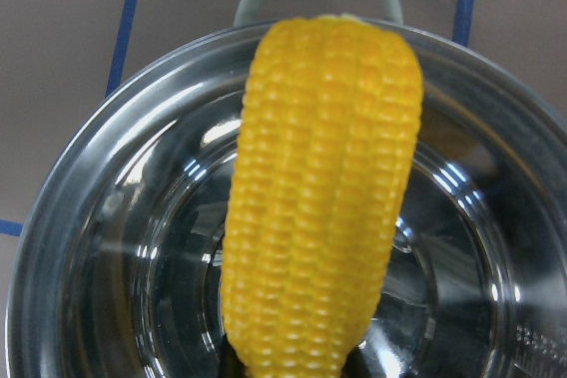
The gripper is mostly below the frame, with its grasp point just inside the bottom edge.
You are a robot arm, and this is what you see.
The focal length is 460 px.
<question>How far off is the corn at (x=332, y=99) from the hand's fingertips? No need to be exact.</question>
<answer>Approximately 9 centimeters.</answer>
